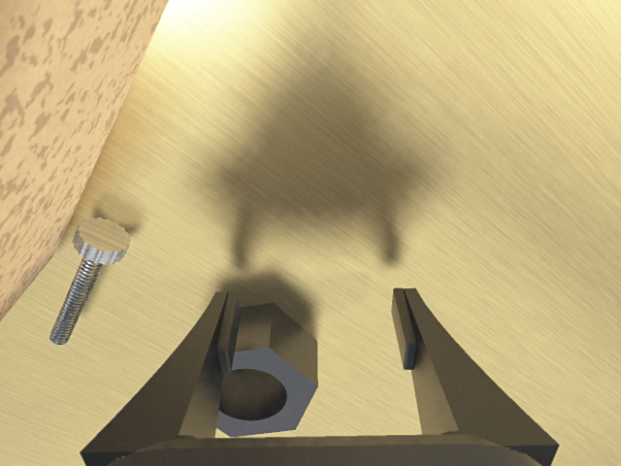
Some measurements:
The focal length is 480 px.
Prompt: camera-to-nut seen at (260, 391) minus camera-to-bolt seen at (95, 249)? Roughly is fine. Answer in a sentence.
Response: The nut seen at (260, 391) sits 0.03 metres further back.

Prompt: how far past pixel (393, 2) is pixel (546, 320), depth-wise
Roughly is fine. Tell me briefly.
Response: 0.04 metres.

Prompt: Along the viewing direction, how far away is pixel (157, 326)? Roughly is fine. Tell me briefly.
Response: Roughly 0.14 metres from the viewpoint.

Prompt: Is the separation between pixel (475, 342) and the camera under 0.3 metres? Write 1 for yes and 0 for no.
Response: 1

